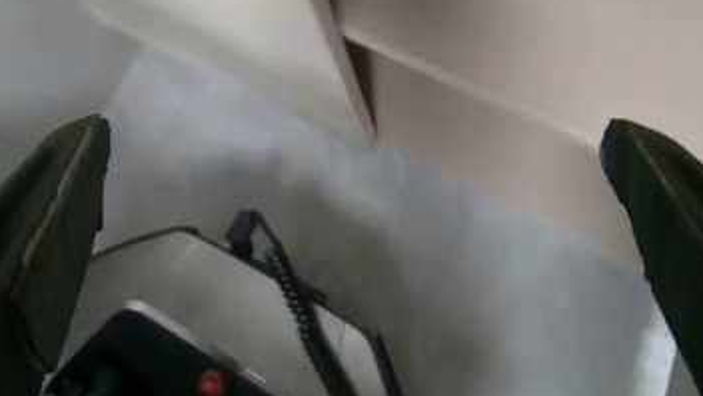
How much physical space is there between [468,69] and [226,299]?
0.367 meters

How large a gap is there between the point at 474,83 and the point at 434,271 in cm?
44.4

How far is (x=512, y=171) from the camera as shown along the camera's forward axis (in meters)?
0.723

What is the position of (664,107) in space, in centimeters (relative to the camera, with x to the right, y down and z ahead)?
(21.2, -6.2, 45.3)

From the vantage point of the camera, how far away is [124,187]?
966 mm

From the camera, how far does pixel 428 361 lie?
86.1 centimetres

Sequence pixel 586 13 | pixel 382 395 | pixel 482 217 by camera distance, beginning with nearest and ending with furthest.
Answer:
pixel 586 13
pixel 382 395
pixel 482 217

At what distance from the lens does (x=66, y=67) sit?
2.866 ft

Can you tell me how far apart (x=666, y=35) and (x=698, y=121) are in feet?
0.216

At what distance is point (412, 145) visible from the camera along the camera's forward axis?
0.761 metres

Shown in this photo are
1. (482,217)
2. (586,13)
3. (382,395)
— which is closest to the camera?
(586,13)

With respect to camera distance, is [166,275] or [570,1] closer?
[570,1]

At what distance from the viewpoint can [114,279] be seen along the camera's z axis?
698 mm

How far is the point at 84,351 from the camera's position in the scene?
67.5cm

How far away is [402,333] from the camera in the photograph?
872mm

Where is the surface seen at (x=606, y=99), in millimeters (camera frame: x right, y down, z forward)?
(176, -69, 459)

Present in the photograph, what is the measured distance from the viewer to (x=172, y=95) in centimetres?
97.9

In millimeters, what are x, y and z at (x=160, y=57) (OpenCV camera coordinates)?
(-299, -221, 994)

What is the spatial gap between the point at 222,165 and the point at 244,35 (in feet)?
1.152

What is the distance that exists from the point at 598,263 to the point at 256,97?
52.0cm

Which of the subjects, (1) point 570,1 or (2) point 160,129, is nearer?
(1) point 570,1

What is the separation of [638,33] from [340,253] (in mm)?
523

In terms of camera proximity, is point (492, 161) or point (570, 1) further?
point (492, 161)
